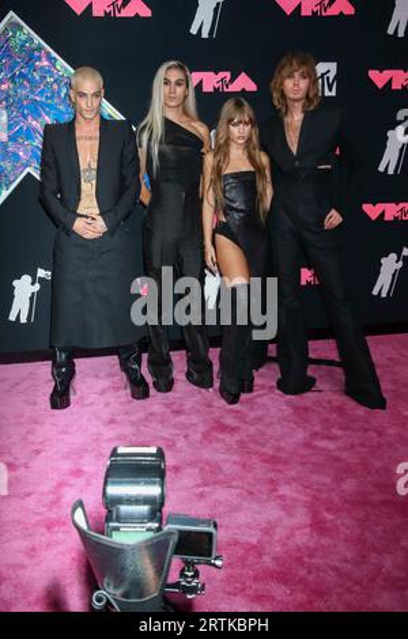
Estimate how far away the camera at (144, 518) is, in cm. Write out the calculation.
Endpoints: (108, 457), (204, 587)
Actual size ≈ 38.5 cm
Size in the image = √((204 − 108)² + (587 − 457)²) = 162 px
Focal length ≈ 650 px
Depth = focal length × actual size ÷ size in the image = 650 × 38.5 ÷ 162 = 154.5 cm
